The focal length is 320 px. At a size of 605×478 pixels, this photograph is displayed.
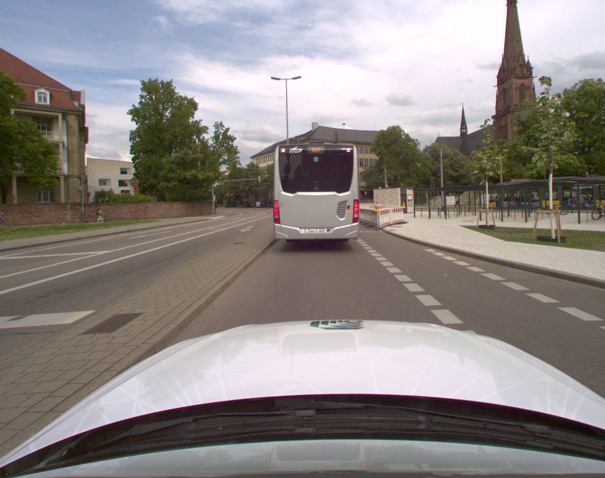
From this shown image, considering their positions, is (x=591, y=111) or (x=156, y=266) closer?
(x=156, y=266)

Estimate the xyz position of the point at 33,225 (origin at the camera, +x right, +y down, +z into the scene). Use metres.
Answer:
(-23.23, -1.39, 30.61)

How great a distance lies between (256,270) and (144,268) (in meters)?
3.15

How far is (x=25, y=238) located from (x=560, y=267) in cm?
2520

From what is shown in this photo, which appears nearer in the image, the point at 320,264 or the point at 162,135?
the point at 320,264

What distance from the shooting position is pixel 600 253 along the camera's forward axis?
26.0 feet

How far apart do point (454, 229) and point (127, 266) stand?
44.8 ft

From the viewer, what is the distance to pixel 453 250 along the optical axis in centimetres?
912

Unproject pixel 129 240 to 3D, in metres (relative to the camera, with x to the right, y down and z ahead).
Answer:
(-8.96, -0.03, 17.98)

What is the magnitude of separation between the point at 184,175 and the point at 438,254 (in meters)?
46.0

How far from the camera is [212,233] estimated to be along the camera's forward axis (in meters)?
18.9

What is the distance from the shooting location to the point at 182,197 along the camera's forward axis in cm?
4875

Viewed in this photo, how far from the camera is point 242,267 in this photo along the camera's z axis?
23.5ft

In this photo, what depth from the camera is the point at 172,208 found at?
47.3 metres

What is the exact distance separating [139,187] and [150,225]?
5101 cm

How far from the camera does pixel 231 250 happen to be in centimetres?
995

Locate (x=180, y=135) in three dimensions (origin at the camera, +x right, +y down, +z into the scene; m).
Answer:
(-18.99, -16.16, 51.02)

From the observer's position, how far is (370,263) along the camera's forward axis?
7.74 meters

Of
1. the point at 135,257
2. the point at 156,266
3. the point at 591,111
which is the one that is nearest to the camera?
the point at 156,266

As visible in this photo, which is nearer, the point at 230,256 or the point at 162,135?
the point at 230,256

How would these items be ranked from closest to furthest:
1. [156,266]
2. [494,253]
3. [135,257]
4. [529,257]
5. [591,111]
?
[529,257] < [494,253] < [156,266] < [135,257] < [591,111]

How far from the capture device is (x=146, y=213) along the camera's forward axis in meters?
43.9

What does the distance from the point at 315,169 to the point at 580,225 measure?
1635 cm
